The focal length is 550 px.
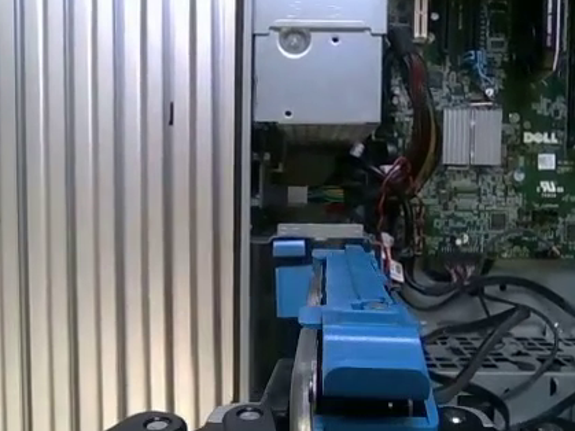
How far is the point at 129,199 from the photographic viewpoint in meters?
0.432

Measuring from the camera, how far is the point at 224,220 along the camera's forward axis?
433 millimetres

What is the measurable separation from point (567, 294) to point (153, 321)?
330 millimetres

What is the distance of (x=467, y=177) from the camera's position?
0.409 meters

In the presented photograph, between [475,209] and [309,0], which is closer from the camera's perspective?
[309,0]

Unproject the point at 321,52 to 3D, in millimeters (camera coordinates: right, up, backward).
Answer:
(17, 79, -264)

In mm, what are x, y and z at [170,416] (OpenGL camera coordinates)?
(-24, -41, -110)

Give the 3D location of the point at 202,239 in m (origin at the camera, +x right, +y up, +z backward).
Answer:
(-0.067, -0.019, -0.433)

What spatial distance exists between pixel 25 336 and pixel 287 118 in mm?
305

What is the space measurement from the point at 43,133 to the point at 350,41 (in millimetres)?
279

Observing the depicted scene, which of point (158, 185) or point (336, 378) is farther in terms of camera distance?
point (158, 185)

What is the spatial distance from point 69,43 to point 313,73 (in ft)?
0.850

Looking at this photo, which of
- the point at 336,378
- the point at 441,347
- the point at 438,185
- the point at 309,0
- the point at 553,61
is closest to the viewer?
the point at 336,378

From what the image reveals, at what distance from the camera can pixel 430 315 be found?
42.6cm

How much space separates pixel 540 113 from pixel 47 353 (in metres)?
0.426

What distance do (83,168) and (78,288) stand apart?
0.312ft

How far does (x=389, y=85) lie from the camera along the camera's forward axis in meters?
0.401

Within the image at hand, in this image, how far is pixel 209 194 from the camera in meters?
0.432

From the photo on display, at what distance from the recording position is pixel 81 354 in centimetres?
43.1

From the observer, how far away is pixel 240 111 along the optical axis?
0.265 m

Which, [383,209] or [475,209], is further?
[475,209]

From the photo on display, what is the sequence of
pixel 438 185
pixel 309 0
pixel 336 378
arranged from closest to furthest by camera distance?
pixel 336 378
pixel 309 0
pixel 438 185

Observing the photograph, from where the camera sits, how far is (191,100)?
43.2cm
